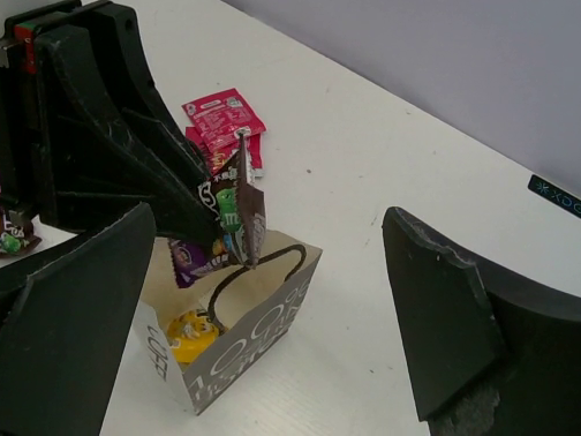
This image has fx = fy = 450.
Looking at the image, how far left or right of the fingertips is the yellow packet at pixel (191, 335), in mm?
left: 57 mm

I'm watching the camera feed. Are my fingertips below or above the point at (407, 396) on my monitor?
above

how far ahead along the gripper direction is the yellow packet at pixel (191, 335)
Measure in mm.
19 mm

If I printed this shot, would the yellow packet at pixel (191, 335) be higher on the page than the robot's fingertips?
no

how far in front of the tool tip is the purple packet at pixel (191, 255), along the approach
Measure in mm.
36 mm

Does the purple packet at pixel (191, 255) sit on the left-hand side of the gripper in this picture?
yes

